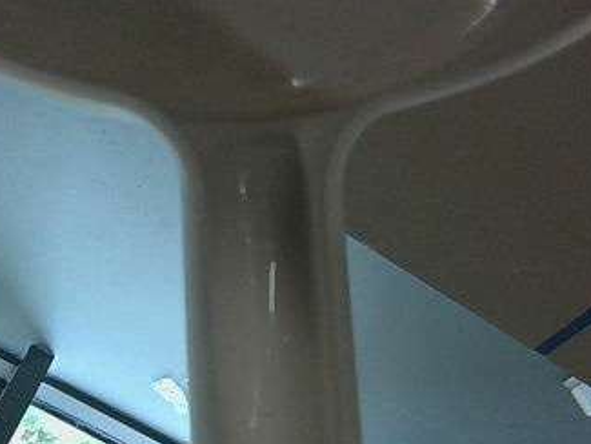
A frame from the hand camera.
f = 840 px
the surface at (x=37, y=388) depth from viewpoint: 195 centimeters.
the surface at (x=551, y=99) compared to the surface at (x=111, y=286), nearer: The surface at (x=551, y=99).
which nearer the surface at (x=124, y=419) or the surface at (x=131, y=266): The surface at (x=131, y=266).
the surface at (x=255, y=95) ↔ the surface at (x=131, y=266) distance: 150 centimeters.
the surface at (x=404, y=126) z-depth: 52 centimeters.
